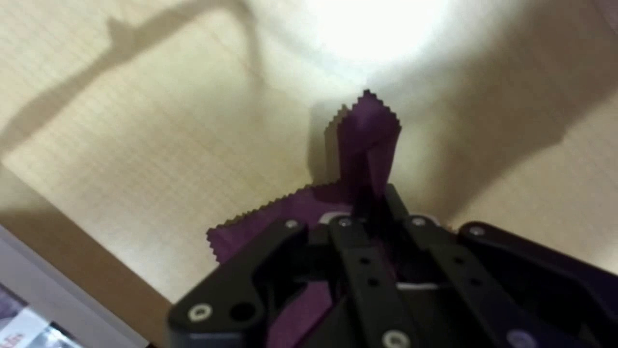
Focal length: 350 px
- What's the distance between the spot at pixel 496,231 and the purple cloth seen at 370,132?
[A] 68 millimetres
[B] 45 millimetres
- [A] 68 millimetres
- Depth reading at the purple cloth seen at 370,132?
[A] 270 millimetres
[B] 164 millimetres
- [B] 164 millimetres
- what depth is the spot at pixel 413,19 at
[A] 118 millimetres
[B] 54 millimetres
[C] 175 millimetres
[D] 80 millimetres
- [C] 175 millimetres
